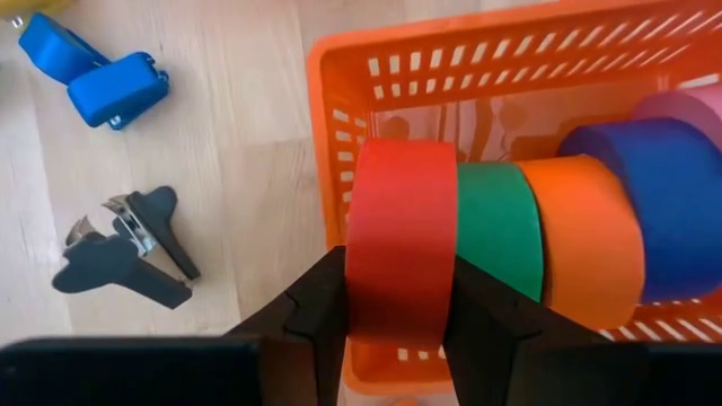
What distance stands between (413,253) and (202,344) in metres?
0.054

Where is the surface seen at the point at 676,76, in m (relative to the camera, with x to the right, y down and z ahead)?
(0.131, -0.052, 0.150)

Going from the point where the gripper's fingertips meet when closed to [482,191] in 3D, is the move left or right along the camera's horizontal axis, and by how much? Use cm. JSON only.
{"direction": "right", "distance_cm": 2.5}

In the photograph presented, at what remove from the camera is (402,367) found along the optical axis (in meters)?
0.113

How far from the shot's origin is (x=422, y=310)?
0.271 feet

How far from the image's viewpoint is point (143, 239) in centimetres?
17.5

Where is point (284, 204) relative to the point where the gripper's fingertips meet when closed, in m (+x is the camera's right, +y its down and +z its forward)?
(-0.046, -0.018, 0.063)

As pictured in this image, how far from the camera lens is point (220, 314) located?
18.0 centimetres

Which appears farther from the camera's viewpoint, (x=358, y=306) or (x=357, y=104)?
(x=357, y=104)

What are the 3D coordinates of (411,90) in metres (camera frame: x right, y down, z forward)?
(0.020, -0.044, 0.145)

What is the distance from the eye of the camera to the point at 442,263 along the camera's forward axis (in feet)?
0.261

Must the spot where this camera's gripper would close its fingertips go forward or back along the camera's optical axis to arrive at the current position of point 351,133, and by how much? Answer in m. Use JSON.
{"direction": "forward", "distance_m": 0.021}

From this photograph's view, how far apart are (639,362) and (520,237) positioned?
6.5 cm

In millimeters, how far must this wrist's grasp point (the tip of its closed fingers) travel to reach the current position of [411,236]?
31

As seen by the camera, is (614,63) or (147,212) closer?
(614,63)

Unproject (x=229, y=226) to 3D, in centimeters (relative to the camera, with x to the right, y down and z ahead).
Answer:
(-6.3, 1.1, 17.6)

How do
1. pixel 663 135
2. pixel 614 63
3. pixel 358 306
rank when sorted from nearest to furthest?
pixel 358 306 < pixel 663 135 < pixel 614 63

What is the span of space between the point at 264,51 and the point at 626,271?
0.161m

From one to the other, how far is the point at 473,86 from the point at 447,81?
0.043 ft

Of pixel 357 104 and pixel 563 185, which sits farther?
pixel 357 104

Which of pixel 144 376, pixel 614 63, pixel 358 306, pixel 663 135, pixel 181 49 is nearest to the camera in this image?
pixel 144 376

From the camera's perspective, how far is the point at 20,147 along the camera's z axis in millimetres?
183

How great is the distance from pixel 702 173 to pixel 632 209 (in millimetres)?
20

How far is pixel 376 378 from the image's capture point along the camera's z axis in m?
0.112

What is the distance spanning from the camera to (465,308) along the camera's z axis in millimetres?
78

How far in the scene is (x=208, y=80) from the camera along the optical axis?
0.171m

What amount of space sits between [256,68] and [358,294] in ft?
0.420
